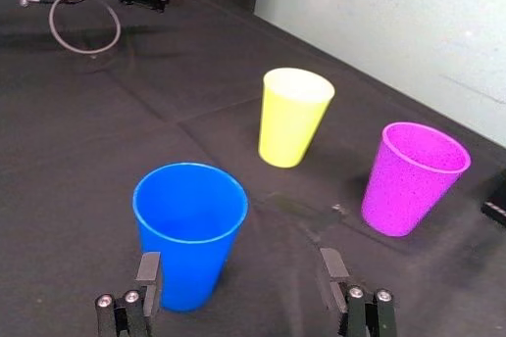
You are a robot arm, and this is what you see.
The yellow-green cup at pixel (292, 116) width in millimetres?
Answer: 56 millimetres
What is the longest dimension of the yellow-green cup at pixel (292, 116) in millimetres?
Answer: 96 millimetres
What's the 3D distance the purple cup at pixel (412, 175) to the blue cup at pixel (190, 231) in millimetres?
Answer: 165 millimetres
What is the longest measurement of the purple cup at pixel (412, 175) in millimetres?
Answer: 94 millimetres
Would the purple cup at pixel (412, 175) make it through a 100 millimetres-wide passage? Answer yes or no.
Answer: Yes
